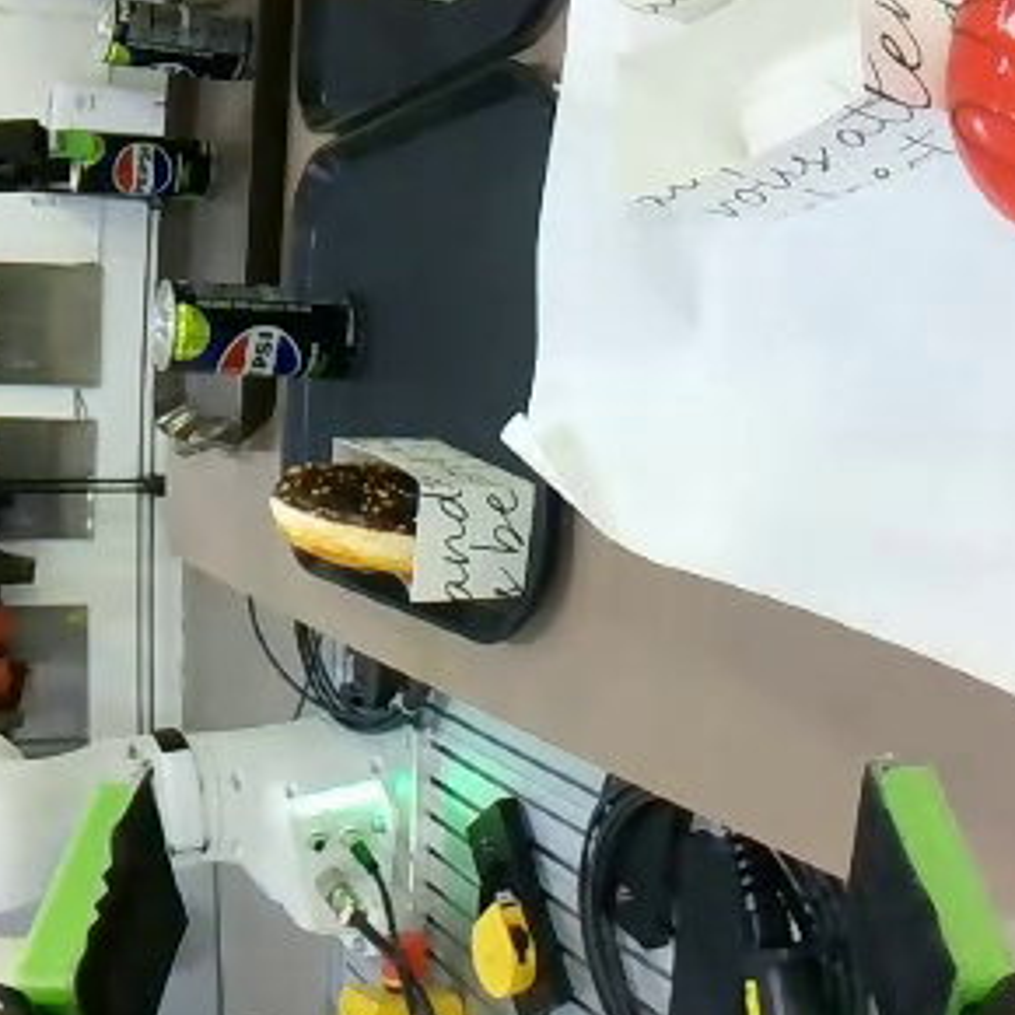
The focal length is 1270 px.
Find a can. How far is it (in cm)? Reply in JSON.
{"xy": [211, 327], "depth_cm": 70.3}
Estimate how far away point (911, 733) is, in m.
0.358
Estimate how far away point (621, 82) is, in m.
0.403
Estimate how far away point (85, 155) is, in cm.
95.2
